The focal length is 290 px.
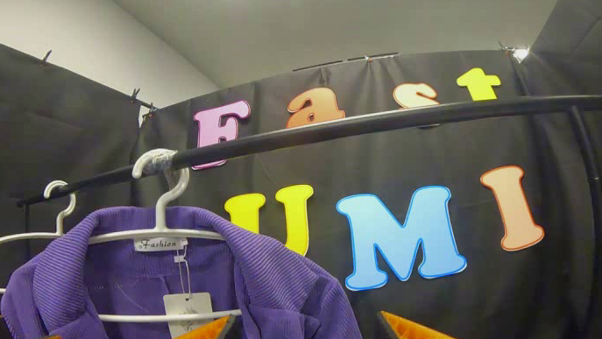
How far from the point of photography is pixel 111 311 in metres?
0.190

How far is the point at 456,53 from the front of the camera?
3.222ft

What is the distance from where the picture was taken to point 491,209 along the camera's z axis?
63.8 centimetres

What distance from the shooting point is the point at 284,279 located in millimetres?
256

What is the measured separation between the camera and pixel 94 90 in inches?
39.03

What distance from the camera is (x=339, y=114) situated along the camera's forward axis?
96.9 centimetres

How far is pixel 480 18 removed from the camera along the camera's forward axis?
1723mm

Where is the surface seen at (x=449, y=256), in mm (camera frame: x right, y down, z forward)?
(379, 243, 610)

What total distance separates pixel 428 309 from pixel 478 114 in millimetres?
595

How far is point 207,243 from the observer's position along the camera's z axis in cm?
25.9

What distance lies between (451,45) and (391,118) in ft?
8.781

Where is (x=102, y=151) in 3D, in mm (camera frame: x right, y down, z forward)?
(-871, -111, 1014)

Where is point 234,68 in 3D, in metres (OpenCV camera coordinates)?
(-0.673, -1.170, 2.642)

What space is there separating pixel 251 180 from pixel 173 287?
701 millimetres

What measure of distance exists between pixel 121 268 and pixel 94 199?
2.903 feet

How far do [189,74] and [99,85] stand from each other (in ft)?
5.249

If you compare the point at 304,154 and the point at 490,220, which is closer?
the point at 490,220

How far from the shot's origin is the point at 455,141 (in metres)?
0.780

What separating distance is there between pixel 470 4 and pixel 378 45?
0.986m

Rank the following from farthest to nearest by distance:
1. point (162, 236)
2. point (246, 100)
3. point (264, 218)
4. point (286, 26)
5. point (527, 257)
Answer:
point (286, 26)
point (246, 100)
point (264, 218)
point (527, 257)
point (162, 236)

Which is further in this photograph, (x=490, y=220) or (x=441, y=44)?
(x=441, y=44)

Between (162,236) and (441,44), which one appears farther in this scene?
(441,44)

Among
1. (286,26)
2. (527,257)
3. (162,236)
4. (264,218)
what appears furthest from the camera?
(286,26)
